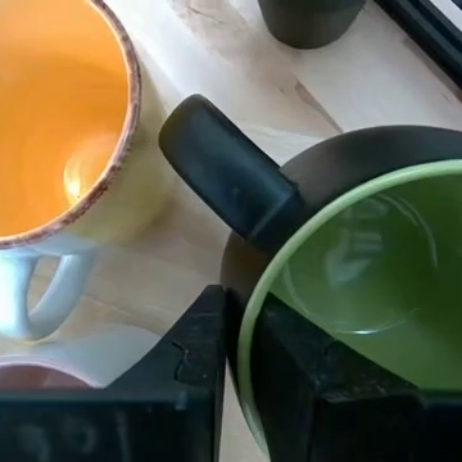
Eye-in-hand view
The side offset from the fingertips to the handle near <218, 173> works out to 6mm to the left.
The depth of the dark green mug near <398, 295> is 158mm.
The gripper-frame vertical offset from the gripper line to the handle near <218, 173> comes out to 34mm up.
Measured left/right from the fingertips, the dark green mug near <398, 295> sits 65mm to the right.
